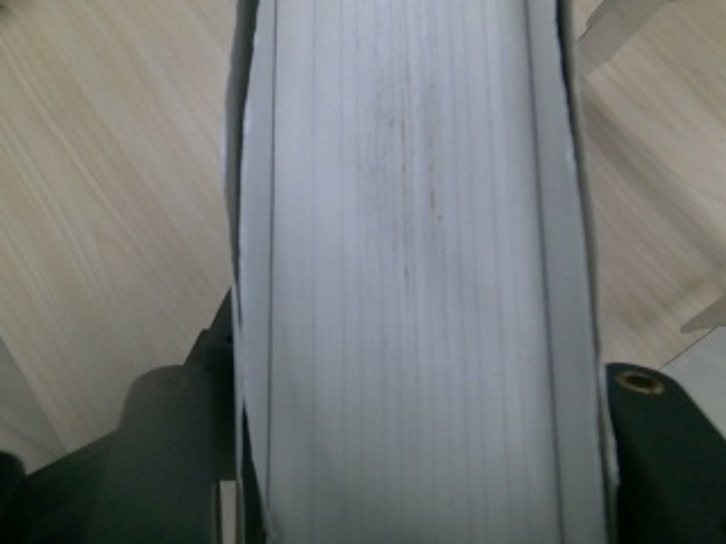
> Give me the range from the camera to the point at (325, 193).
2.8 inches
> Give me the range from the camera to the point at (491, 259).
2.8 inches
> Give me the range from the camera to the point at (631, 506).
2.5 inches
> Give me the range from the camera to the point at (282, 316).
2.7 inches
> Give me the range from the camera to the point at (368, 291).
2.8 inches
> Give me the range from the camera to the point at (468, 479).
2.6 inches
